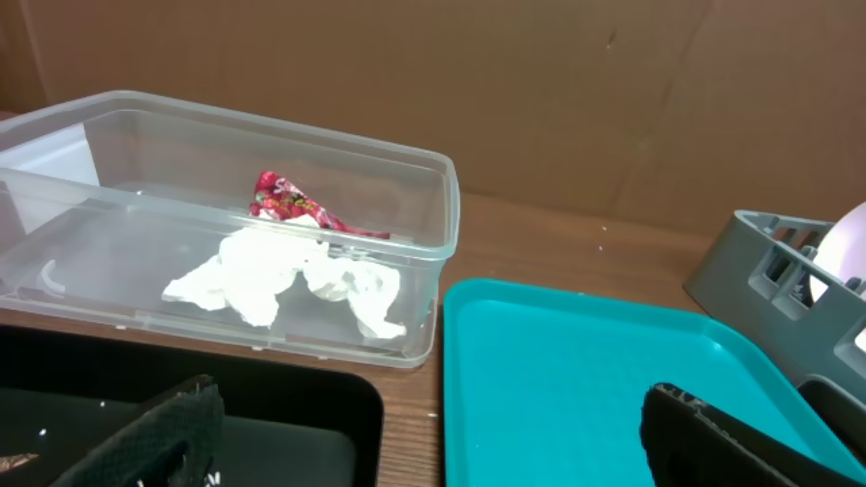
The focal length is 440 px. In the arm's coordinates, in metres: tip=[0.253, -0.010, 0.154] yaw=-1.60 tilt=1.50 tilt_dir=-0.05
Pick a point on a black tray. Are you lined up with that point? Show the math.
Black tray: at (302, 425)
Where the gripper would land if it went straight down: below the image
Offset right in the image ≈ -0.044 m
Offset up in the image ≈ 0.106 m
Image right, in the arm's axes = (cos(yaw), sin(yaw)) = (cos(-1.60), sin(-1.60)) = (-0.029, -1.000)
Image up, in the arm's axes = (-sin(yaw), cos(yaw)) = (1.000, -0.029)
Move = offset right × image right + offset up × image up = -0.044 × (-0.029, -1.000) + 0.106 × (1.000, -0.029) = (0.107, 0.041) m
Target = tip + move = (0.253, -0.010) + (0.107, 0.041) = (0.360, 0.031) m
Distance to move = √(0.107² + 0.041²) = 0.115 m
Lined up (within 0.02 m)? 0.115 ≥ 0.02, so no
